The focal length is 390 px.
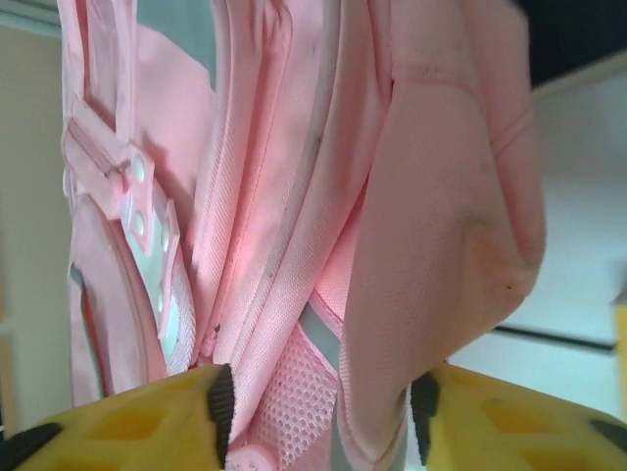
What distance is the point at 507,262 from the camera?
0.267 ft

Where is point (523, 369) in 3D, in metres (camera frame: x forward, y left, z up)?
(0.143, -0.079, -0.048)

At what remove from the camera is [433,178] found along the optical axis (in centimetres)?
7.8

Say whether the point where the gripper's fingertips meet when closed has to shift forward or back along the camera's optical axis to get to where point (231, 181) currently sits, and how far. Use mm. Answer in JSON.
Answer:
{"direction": "forward", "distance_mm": 31}

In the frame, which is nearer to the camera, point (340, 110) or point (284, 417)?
point (340, 110)

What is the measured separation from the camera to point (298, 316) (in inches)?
4.37

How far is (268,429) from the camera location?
121 mm

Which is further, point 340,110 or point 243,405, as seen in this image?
point 243,405

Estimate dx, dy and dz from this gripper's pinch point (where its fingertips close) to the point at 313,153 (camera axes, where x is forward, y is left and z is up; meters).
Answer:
(0.005, 0.002, 0.056)

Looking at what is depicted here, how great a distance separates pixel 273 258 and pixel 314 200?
0.072 feet

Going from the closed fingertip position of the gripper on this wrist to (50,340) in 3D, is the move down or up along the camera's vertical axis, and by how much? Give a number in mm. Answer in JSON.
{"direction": "down", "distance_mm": 107}

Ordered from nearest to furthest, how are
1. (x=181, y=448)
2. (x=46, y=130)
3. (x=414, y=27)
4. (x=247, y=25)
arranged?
(x=181, y=448) < (x=414, y=27) < (x=247, y=25) < (x=46, y=130)

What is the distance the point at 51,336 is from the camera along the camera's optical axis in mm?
535

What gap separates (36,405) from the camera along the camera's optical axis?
1.736 ft

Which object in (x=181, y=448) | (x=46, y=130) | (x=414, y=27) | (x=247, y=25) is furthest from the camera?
(x=46, y=130)

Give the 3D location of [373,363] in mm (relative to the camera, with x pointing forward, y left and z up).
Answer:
(78, -12, -25)

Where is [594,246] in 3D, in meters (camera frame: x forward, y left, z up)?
(0.124, -0.091, -0.002)

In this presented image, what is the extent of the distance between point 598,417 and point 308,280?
6.7 cm

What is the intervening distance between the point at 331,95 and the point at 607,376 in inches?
4.94

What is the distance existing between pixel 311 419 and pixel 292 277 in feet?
0.146

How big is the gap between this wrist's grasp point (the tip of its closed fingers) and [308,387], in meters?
0.023

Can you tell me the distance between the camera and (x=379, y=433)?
7.9cm

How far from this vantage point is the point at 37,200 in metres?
0.520

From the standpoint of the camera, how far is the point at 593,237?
0.124 meters

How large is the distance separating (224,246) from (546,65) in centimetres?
12.3

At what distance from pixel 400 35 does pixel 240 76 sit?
0.053 metres
